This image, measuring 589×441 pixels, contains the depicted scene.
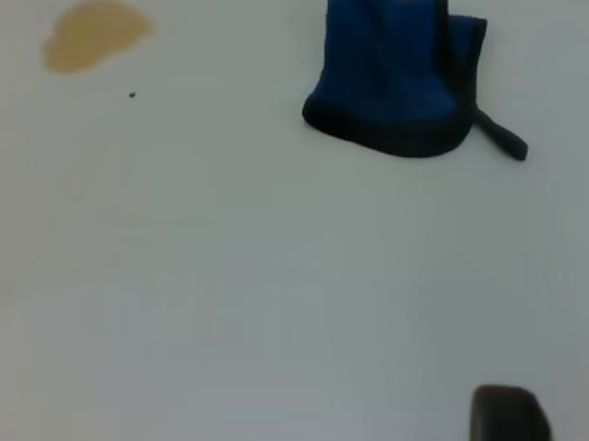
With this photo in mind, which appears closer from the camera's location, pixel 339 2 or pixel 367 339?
pixel 367 339

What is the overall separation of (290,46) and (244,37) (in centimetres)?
3.1

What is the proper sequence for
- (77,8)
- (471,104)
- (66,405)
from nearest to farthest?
(66,405), (471,104), (77,8)

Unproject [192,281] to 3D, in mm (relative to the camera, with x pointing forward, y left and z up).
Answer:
(531, 56, -33)

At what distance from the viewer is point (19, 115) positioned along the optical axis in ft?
1.95

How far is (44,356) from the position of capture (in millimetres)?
514

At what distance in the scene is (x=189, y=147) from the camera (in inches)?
22.65

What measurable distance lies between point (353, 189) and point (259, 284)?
8.0 cm

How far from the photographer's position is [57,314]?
52.6 cm

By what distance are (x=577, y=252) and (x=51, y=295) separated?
0.950 feet

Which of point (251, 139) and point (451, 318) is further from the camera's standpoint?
point (251, 139)

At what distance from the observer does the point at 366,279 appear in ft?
1.72

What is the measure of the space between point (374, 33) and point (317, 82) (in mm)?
46

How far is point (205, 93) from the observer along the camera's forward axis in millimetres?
594

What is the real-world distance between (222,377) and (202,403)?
0.056 ft

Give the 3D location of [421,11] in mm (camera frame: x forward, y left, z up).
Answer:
(588, -78, 129)

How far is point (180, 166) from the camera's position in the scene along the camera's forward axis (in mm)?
569

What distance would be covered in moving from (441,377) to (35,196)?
0.839 ft

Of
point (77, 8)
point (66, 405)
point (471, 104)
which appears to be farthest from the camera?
point (77, 8)

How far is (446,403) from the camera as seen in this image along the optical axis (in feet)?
1.60

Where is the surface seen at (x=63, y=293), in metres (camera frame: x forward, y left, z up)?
(0.532, 0.127, -0.040)

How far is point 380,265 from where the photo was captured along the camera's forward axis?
0.53m
